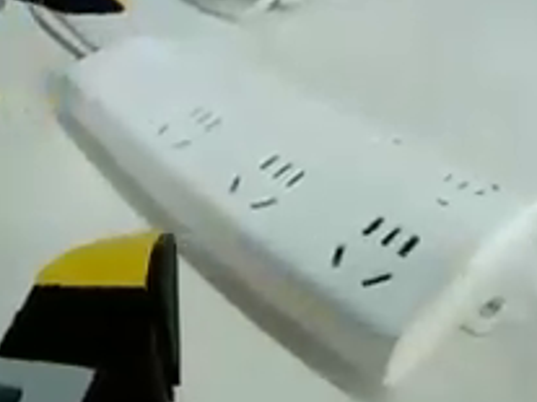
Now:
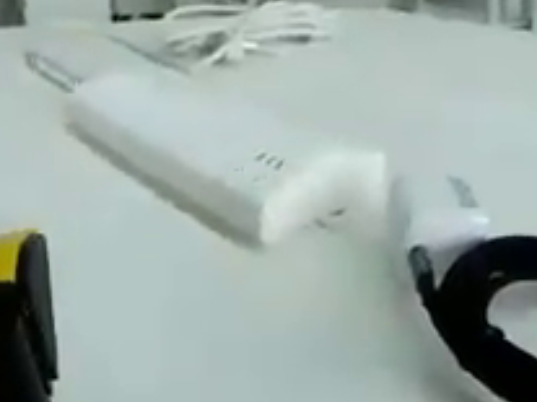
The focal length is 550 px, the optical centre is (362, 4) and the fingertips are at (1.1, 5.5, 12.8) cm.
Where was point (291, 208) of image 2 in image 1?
[437, 331]
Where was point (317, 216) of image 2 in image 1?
[463, 320]
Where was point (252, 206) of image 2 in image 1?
[380, 333]
